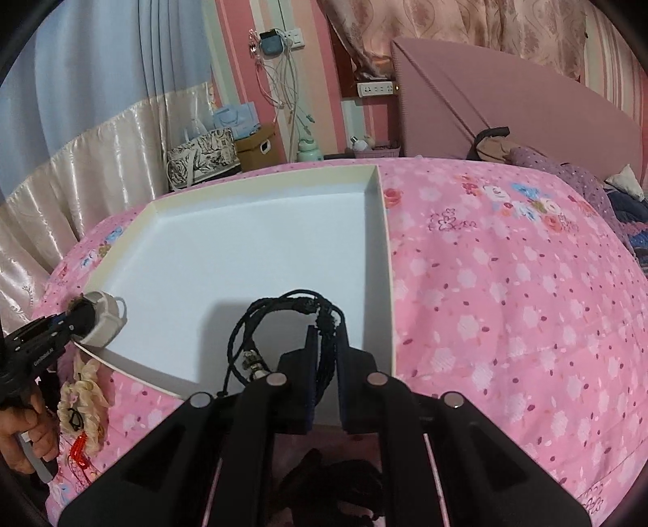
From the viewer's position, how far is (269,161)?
0.953 m

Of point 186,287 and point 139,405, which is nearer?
point 139,405

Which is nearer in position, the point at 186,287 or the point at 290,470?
the point at 290,470

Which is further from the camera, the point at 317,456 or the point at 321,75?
the point at 321,75

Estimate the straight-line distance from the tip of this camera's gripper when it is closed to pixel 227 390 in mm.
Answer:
76

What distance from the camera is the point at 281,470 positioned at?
9.7cm

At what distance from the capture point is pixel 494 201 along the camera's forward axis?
0.208m

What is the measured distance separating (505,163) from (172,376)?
1052 mm

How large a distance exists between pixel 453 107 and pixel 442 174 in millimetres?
761

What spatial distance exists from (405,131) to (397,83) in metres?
0.197

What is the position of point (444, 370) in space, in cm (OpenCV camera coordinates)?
(6.8, 5.9, 12.0)

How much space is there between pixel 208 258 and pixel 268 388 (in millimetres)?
196

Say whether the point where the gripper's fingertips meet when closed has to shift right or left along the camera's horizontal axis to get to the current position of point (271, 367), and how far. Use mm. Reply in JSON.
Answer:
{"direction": "left", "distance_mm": 33}

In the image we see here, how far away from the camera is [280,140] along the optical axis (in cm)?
101.7

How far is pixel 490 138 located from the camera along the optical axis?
72.7cm

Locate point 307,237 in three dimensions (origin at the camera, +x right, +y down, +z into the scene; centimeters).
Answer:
(-1.5, -2.6, 22.6)

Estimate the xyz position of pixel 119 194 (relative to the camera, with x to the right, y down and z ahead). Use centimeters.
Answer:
(-57.9, -20.2, 51.0)

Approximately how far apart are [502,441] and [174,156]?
2.901ft

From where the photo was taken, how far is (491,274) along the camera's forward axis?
6.06 inches

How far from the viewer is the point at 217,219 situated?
0.281 meters

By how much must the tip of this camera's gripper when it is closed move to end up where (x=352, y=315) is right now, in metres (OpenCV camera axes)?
(0.018, -0.004, 0.032)

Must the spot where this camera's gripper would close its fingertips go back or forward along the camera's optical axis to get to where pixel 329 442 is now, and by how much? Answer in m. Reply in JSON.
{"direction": "back", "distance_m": 0.023}

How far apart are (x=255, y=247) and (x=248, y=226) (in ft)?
0.133

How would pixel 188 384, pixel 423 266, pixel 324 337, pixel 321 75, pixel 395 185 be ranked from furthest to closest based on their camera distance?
pixel 321 75 → pixel 395 185 → pixel 423 266 → pixel 188 384 → pixel 324 337

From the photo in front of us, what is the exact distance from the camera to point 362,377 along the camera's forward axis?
77 mm

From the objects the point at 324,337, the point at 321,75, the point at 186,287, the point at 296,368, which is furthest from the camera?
the point at 321,75

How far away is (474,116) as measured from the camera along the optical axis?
28.17 inches
